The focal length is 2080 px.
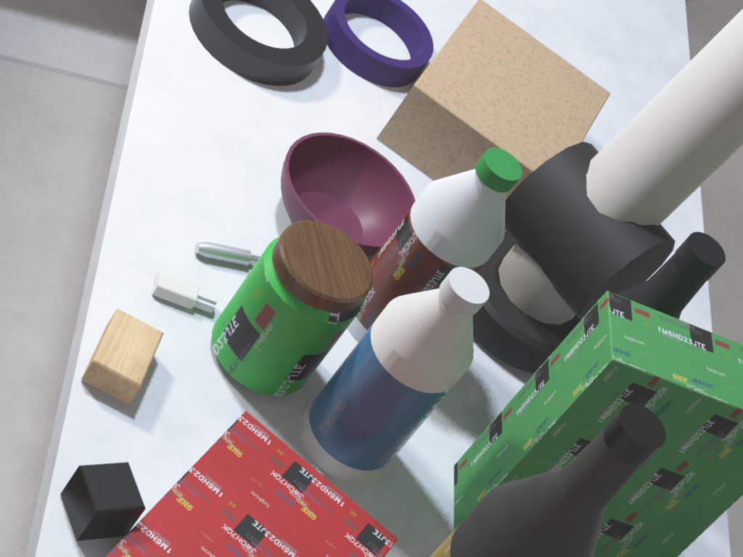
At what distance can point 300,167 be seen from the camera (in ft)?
5.239

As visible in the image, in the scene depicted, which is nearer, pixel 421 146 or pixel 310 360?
pixel 310 360

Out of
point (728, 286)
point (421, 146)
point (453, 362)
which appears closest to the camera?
point (453, 362)

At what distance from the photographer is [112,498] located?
4.223 feet

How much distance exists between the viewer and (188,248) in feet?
4.957

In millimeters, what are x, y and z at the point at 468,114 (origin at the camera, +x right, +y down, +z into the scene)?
(77, -131, 1663)

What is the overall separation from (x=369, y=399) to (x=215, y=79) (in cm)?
37.4

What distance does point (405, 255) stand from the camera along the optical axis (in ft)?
4.851

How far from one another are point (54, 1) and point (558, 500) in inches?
68.97

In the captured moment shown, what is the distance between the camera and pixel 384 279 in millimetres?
1498

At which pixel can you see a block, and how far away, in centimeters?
(122, 356), 138.3 centimeters

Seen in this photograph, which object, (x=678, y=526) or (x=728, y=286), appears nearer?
(x=678, y=526)

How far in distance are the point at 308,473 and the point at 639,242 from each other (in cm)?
31.0

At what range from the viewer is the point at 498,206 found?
1452 millimetres

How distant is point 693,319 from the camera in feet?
5.727

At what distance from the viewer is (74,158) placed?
2.616m

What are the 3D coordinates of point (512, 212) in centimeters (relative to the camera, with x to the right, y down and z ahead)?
(10.6, -4.9, 155.5)

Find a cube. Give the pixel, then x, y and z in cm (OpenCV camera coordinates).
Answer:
[102,501], at (-16.6, 13.7, 128.2)

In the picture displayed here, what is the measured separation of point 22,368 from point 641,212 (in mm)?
1036
